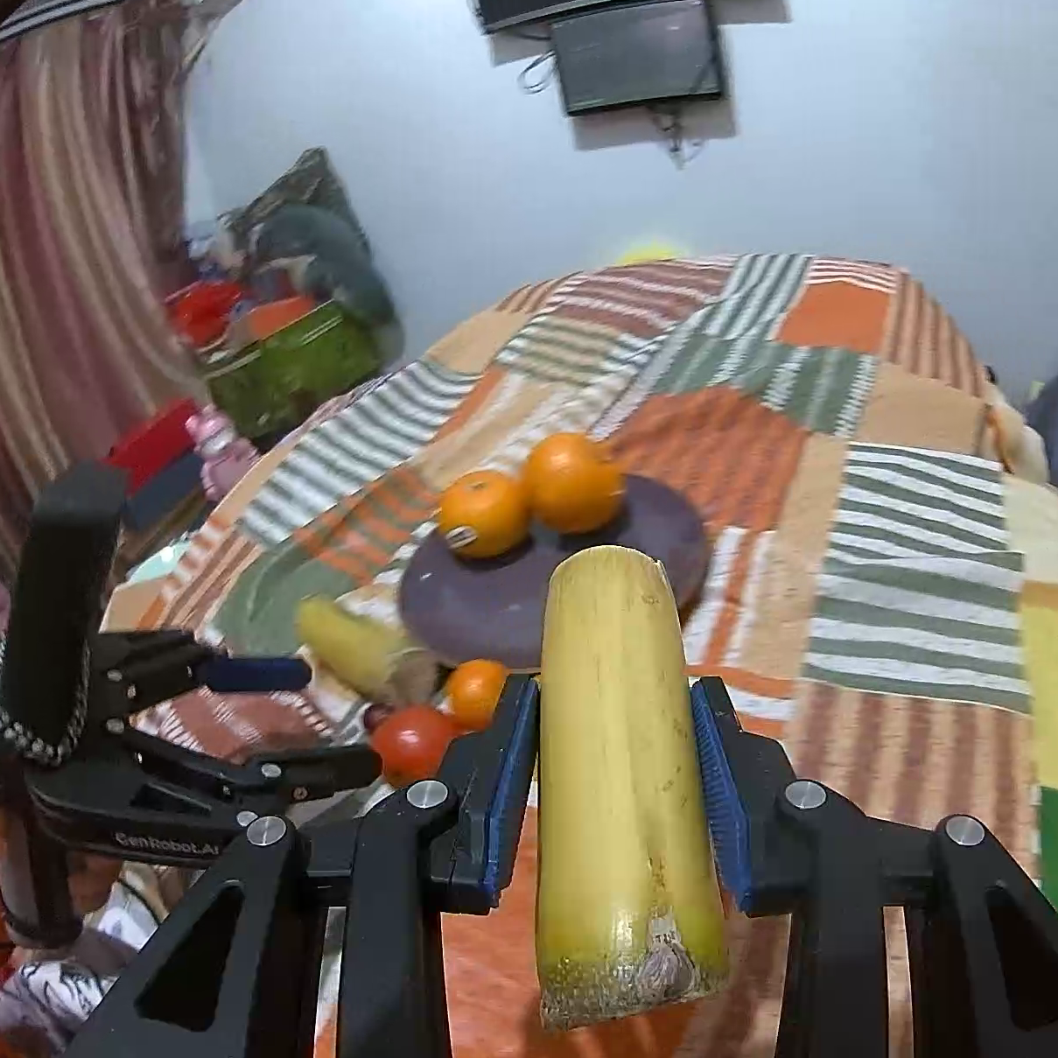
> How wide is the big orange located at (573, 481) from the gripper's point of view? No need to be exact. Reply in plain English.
To fit around the big orange located at (573, 481), the fingers should spread 6 cm.
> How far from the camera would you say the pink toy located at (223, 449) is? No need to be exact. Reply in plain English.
The distance between the lens and the pink toy located at (223, 449) is 86 cm.
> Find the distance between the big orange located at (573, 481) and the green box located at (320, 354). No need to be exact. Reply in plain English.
The estimated distance from the green box located at (320, 354) to the big orange located at (573, 481) is 148 cm.
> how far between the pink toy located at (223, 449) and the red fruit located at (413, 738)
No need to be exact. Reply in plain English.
Between the pink toy located at (223, 449) and the red fruit located at (413, 738), the distance is 99 cm.
